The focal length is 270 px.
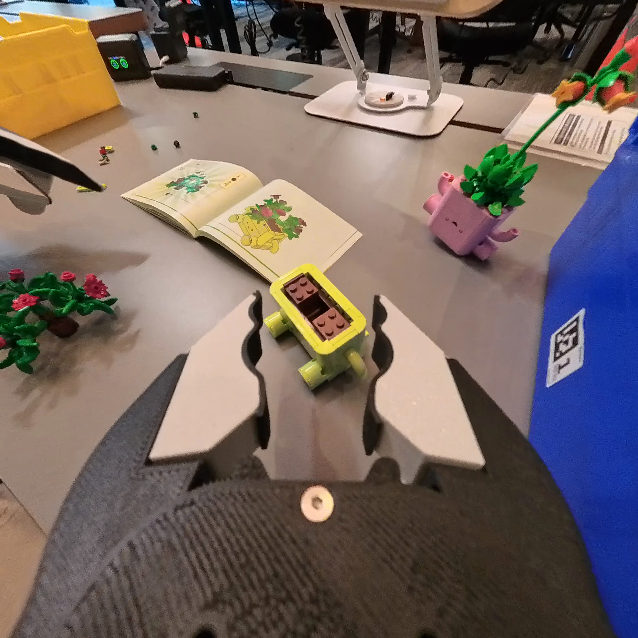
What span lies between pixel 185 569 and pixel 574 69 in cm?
398.3

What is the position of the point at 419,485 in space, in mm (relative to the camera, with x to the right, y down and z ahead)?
(25, 42, 67)

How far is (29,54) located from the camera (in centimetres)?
36.6

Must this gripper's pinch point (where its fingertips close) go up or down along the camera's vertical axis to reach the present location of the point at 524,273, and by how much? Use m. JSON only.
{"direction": "up", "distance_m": 0.024}

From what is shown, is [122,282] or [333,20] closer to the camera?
[122,282]

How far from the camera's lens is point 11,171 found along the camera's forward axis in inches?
7.10

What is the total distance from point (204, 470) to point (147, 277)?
0.23 meters

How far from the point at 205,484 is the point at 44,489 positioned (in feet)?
0.54

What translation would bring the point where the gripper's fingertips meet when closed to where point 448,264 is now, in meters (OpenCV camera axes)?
(0.115, -0.034, 0.084)

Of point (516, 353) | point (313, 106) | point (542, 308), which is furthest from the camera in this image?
point (313, 106)

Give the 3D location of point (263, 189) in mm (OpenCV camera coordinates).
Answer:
(-58, -134, 277)

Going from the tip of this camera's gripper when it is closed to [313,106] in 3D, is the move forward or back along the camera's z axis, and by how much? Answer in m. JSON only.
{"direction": "forward", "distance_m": 0.289}

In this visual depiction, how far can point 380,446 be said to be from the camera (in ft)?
0.24

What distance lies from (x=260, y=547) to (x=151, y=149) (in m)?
0.50

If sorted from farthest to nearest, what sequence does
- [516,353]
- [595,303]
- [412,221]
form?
[412,221], [516,353], [595,303]

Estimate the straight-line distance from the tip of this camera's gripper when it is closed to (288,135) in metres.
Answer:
0.35

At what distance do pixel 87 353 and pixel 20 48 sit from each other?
1.560 feet

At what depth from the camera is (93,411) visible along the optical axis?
0.571 ft

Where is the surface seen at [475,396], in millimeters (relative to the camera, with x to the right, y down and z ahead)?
(45, 22, 76)

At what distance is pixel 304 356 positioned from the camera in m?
0.19

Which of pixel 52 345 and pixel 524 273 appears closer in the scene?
pixel 52 345

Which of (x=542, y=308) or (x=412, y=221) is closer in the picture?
(x=542, y=308)

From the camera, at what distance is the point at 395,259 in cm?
24.3

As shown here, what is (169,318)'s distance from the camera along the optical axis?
21.4cm

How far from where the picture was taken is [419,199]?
293 millimetres

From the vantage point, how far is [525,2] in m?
1.55

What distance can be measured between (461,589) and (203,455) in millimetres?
53
